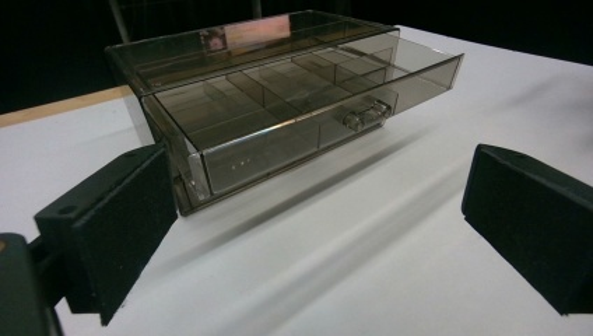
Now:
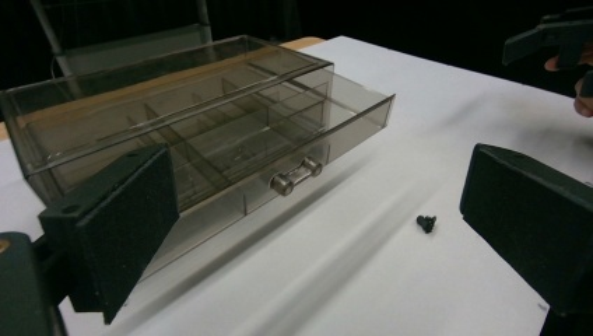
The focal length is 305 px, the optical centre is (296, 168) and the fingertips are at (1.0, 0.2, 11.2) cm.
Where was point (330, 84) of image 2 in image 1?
[395, 50]
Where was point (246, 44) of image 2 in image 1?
[311, 16]
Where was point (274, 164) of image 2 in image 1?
[348, 100]
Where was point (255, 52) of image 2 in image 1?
[319, 24]
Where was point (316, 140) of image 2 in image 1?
[387, 85]
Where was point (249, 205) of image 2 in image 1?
[323, 139]
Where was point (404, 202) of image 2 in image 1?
[466, 169]
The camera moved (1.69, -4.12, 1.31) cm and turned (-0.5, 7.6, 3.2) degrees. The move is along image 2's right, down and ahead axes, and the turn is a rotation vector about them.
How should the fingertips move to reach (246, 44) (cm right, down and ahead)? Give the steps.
In image 1: (311, 16)
Lens distortion: small
Without the rotation = (311, 16) rotated by (0.5, -7.6, -3.2) degrees = (262, 13)
Parallax in y = 13 - 44 = -31 px
Pixels from centre = 13 - 168 = -155 px
Depth = (focal length * move down - pixels from centre * move ahead) / parallax = (305 * (-4.12) - (-155) * 1.31) / (-31) = (-1256.6 - (-203.05)) / (-31) = -1053.55 / (-31) = 34.0 cm
Right of the camera = (x - centre x) * depth / focal length = (246 - 296) * 34.0 / 305 = -5.6 cm
Down from the camera = (y - centre y) * depth / focal length = (44 - 168) * 34.0 / 305 = -13.8 cm
From the fingertips = (right, down, depth) - fingertips = (-5.6, -13.8, 34.0) - (1.0, 0.2, 11.2) = (-6.6, -14.0, 22.8) cm
Between the fingers? no
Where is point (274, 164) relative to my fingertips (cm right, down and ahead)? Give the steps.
In image 1: (348, 100)
Lens distortion: small
Without the rotation = (348, 100) rotated by (0.5, -7.6, -3.2) degrees = (303, 96)
Parallax in y = 96 - 164 = -68 px
Pixels from centre = 96 - 168 = -72 px
Depth = (focal length * move down - pixels from centre * move ahead) / parallax = (305 * (-4.12) - (-72) * 1.31) / (-68) = (-1256.6 - (-94.32)) / (-68) = -1162.28 / (-68) = 17.1 cm
Right of the camera = (x - centre x) * depth / focal length = (274 - 296) * 17.1 / 305 = -1.2 cm
Down from the camera = (y - centre y) * depth / focal length = (164 - 168) * 17.1 / 305 = -0.2 cm
From the fingertips = (right, down, depth) - fingertips = (-1.2, -0.2, 17.1) - (1.0, 0.2, 11.2) = (-2.2, -0.4, 5.9) cm
Between the fingers? no
